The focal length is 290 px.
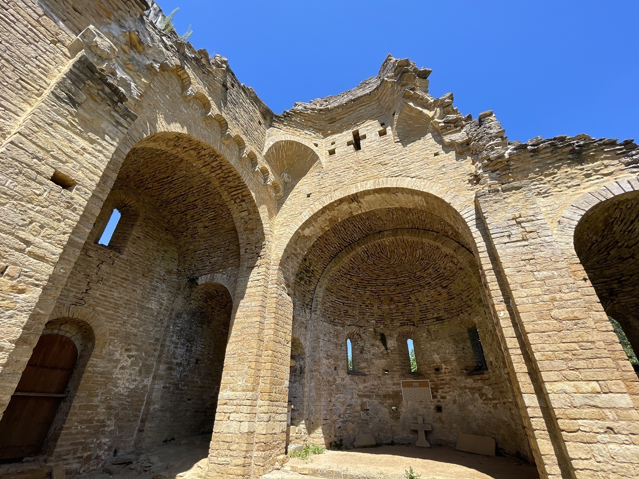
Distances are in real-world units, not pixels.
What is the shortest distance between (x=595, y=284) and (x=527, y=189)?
376 centimetres

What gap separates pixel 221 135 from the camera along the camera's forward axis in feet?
22.1

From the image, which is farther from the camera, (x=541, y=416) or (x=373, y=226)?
(x=373, y=226)

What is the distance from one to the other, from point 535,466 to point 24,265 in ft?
29.5

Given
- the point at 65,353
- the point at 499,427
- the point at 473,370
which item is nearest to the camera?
the point at 65,353

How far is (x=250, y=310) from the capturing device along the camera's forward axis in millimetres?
6468

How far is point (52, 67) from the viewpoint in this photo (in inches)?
146

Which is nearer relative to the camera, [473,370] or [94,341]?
[94,341]

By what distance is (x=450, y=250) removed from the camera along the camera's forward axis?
820 centimetres

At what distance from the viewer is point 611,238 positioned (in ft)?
20.8

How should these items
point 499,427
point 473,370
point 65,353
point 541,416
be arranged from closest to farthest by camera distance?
1. point 541,416
2. point 65,353
3. point 499,427
4. point 473,370

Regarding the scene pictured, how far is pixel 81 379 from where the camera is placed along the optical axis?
5.60 metres

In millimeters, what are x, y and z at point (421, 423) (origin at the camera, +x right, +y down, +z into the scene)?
(2989, 5428, 8588)

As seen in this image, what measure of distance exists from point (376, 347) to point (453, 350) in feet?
7.81

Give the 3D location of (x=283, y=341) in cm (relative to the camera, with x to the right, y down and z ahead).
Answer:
(-82, 232, 662)

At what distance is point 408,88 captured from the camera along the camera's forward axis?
8.11 meters

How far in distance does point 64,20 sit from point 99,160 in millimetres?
2217

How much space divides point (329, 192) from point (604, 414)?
6.25 meters

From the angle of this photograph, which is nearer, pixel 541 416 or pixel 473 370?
pixel 541 416

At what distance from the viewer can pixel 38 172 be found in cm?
310

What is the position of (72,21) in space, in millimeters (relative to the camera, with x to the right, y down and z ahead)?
(-3556, -3137, 4169)

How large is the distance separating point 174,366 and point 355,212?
6.21 m

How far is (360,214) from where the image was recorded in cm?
846
